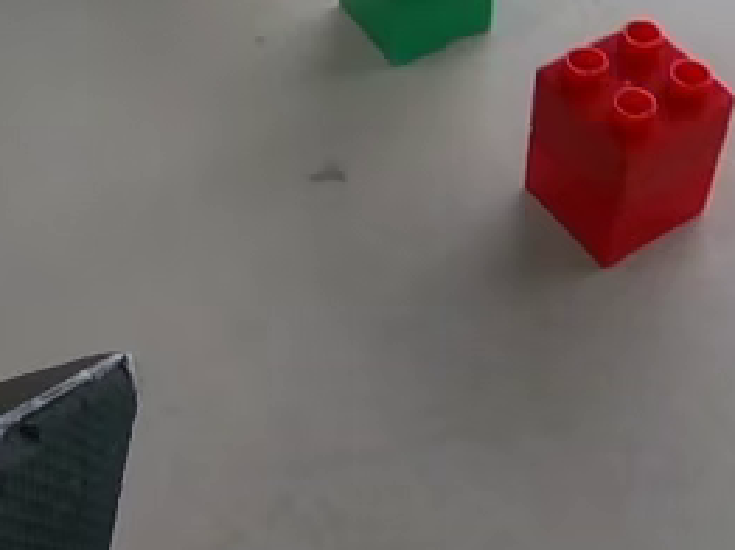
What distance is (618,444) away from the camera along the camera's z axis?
21.1 cm

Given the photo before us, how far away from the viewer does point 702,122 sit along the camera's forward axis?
0.215 metres

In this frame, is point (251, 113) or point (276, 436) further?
point (251, 113)

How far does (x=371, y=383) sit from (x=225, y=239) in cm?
5.1

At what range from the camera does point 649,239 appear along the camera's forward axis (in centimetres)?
24.0

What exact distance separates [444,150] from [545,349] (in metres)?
0.061

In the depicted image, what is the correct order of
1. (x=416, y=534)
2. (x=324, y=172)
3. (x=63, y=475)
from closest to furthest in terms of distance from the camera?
(x=63, y=475)
(x=416, y=534)
(x=324, y=172)

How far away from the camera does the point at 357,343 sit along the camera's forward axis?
0.229 meters

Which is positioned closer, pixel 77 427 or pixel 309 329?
pixel 77 427

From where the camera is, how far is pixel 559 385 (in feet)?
0.722

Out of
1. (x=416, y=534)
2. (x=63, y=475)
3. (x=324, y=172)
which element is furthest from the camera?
(x=324, y=172)

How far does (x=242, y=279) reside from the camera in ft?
0.792

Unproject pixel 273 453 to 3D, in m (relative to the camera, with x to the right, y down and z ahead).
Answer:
(-0.018, 0.034, 0.214)

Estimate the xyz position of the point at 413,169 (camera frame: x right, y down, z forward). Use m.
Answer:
(0.011, -0.025, 0.259)

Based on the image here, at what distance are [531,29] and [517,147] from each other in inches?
1.71

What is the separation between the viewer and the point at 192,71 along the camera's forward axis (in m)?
0.285

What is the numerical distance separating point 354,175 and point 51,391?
6.97 inches

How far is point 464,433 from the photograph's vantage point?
0.704 feet

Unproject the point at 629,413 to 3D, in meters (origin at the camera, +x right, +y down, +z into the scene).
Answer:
(0.052, 0.027, 0.215)

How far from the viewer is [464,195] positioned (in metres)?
0.253

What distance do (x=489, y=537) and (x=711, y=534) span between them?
4.0 centimetres

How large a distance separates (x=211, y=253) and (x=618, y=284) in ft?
0.292

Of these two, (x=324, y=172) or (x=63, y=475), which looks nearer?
(x=63, y=475)
